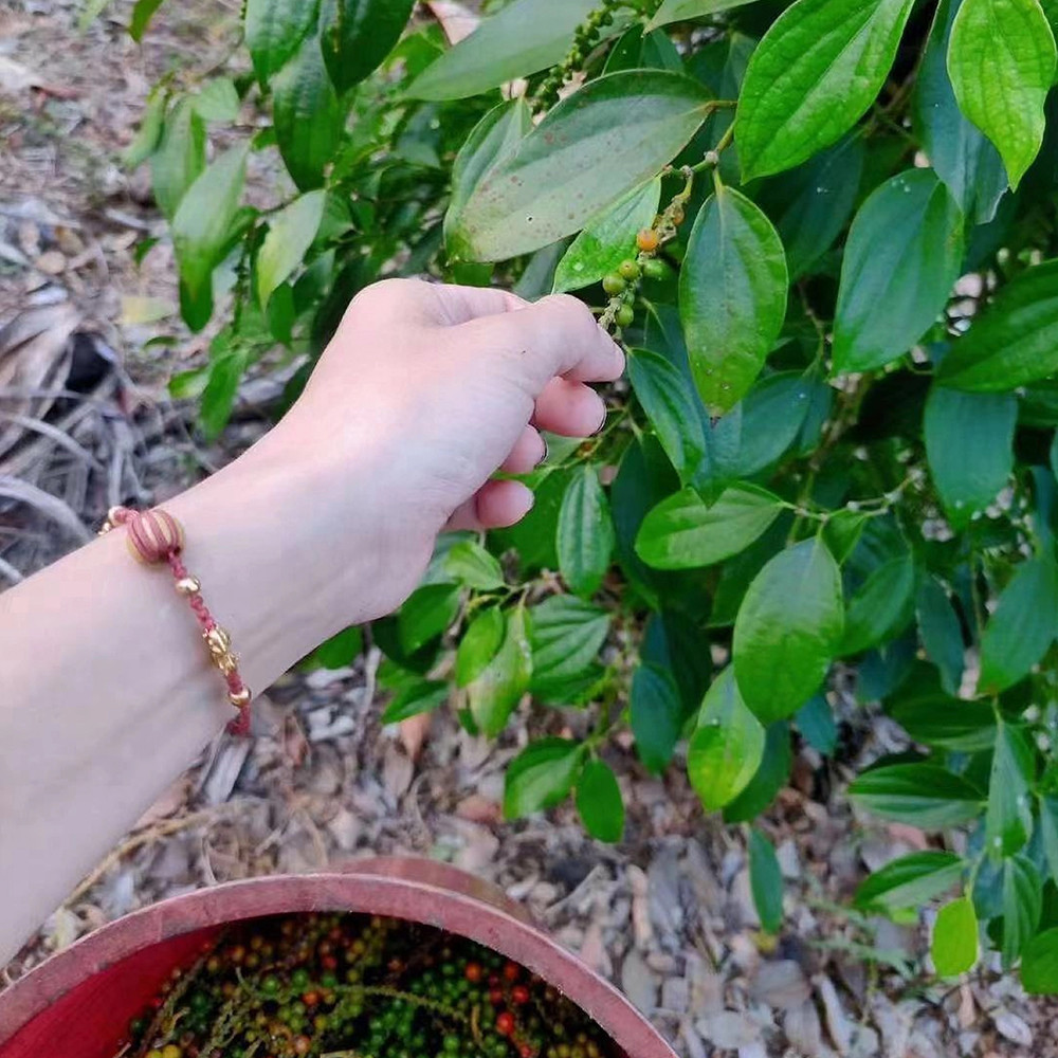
Estimate the physical length of the beaded bracelet seen at (167, 549) from the picture.
Best guess, 6.2 cm.
